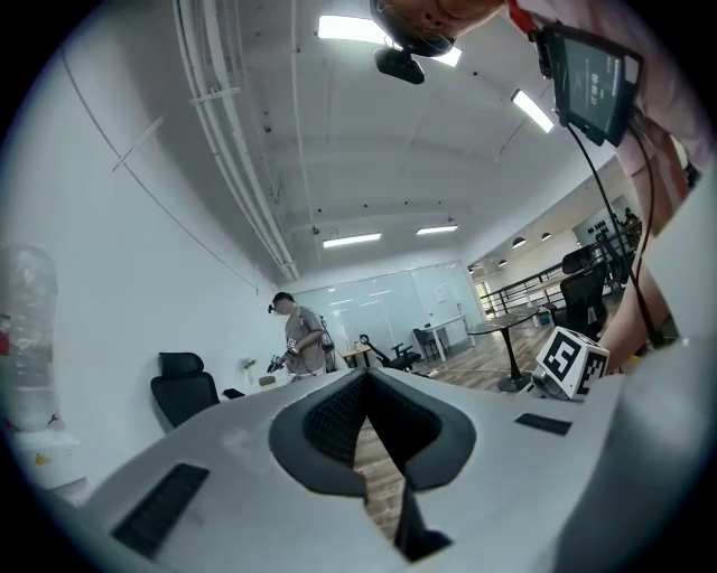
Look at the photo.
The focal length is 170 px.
- Which of the point at <458, 195> and the point at <499, 158> is at the greater distance from the camera?
- the point at <458, 195>
- Would you say the point at <448, 300> lies more than 3m from where the camera is? Write 1 for yes and 0 for no.
- 1
- please estimate depth for the point at <426, 196>
- 3.80m
- What is the depth value of the point at <509, 254>?
- 4.65m
- How far from the camera would you say the point at <334, 157> is?
- 2.23m
- How much distance separates the camera from the point at <354, 312>?
- 4.08m
- Estimate the distance that separates the point at <458, 195> and the point at <499, 158>.
- 1.44m
